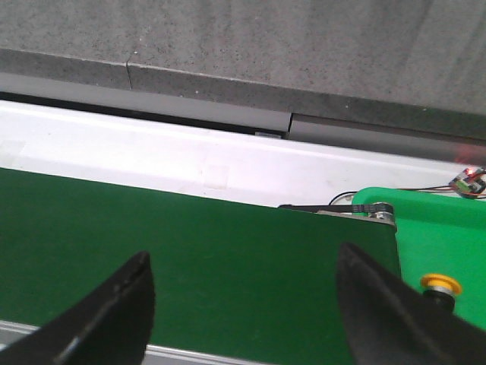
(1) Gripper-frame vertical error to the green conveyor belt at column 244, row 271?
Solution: Down by 12.7 centimeters.
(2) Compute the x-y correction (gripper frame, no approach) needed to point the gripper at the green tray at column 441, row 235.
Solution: Right by 23.4 centimeters, down by 15.5 centimeters.
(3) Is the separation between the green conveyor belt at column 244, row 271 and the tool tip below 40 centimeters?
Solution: Yes.
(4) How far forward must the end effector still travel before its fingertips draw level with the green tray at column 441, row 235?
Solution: 29.8 centimeters.
